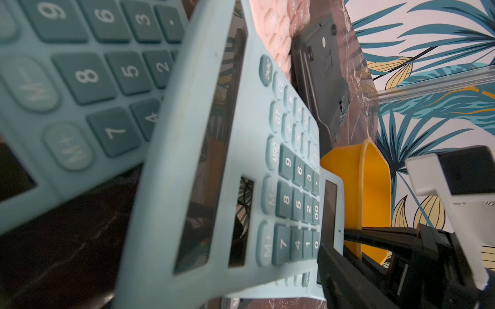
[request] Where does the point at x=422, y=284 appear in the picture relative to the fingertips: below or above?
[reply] below
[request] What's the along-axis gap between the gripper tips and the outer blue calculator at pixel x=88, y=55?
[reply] 0.7 inches
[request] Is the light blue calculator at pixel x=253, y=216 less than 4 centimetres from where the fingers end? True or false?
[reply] true
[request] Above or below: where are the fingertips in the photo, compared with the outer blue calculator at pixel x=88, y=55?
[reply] below
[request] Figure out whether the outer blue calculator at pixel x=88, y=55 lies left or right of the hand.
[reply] left
